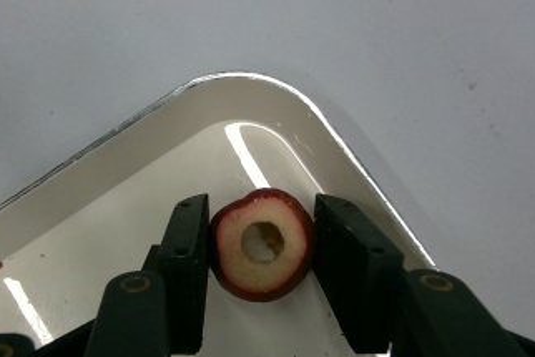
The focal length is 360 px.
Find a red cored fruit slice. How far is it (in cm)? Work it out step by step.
Location: (261, 226)
Edges: (261, 190), (261, 301)
Apparent span = 301 − 190 = 111 px
Actual span ≈ 2.9 cm
Distance = focal length × actual span ÷ apparent span = 360 × 2.9 ÷ 111 = 9.4 cm
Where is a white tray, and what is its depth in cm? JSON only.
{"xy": [235, 136], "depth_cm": 12.1}
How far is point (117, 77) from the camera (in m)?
0.130
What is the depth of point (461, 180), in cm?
11.4
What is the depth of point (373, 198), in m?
0.096
